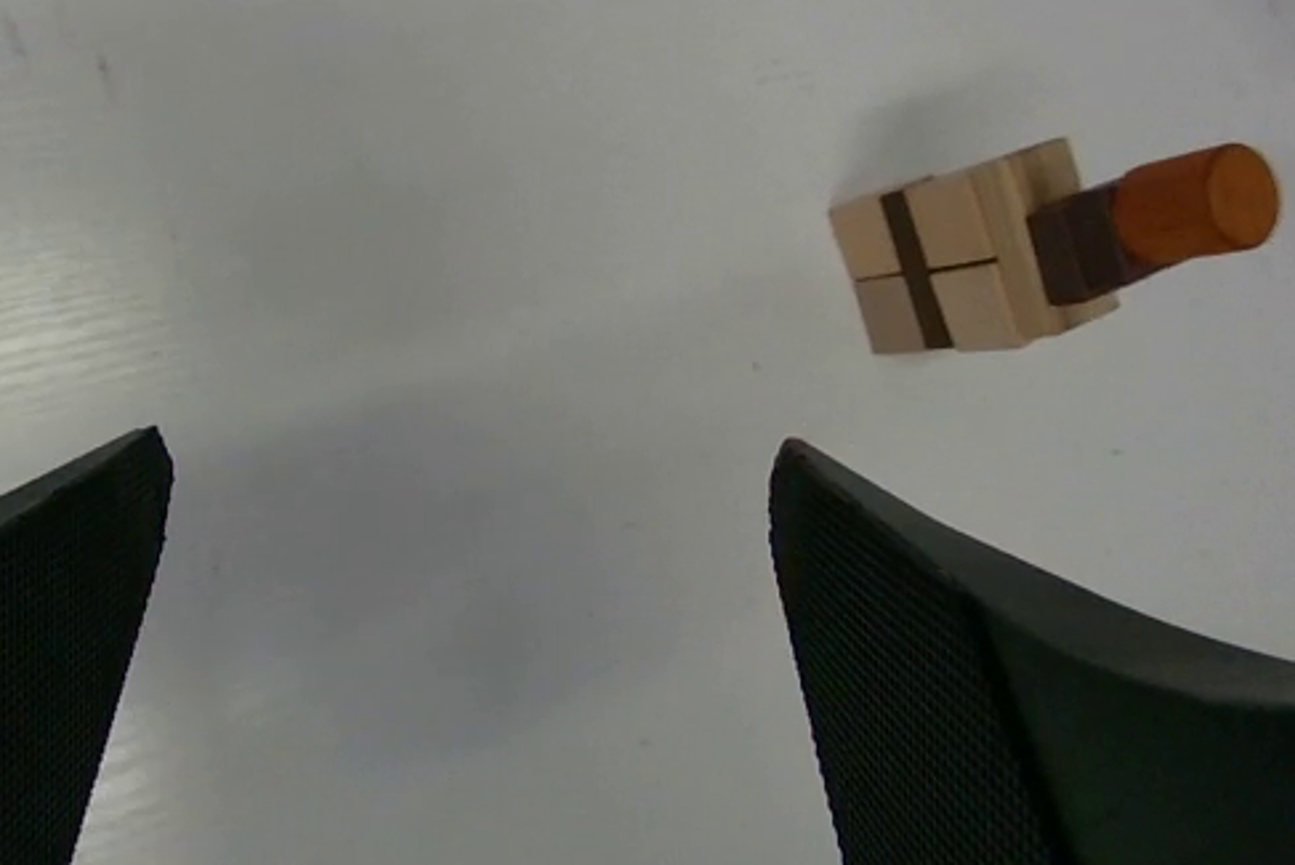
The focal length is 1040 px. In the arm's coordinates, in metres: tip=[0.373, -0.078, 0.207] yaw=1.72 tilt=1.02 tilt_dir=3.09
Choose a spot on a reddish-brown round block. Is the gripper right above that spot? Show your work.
Reddish-brown round block: at (1208, 200)
Going straight down, the gripper lands at: (301, 441)
Gap right in the picture ≈ 0.224 m
Gap up in the picture ≈ 0.066 m
Picture right, in the arm's axes = (cos(yaw), sin(yaw)) = (cos(1.72), sin(1.72)) = (-0.149, 0.989)
Picture up, in the arm's axes = (-sin(yaw), cos(yaw)) = (-0.989, -0.149)
Move = gap right * picture right + gap up * picture up = 0.224 * (-0.149, 0.989) + 0.066 * (-0.989, -0.149) = (-0.099, 0.212) m
Target = tip + move = (0.373, -0.078) + (-0.099, 0.212) = (0.274, 0.134) m
Length of the move = sqrt((-0.099)^2 + 0.212^2) = 0.234 m
Lined up (within 0.02 m)? 0.234 >= 0.02, so no
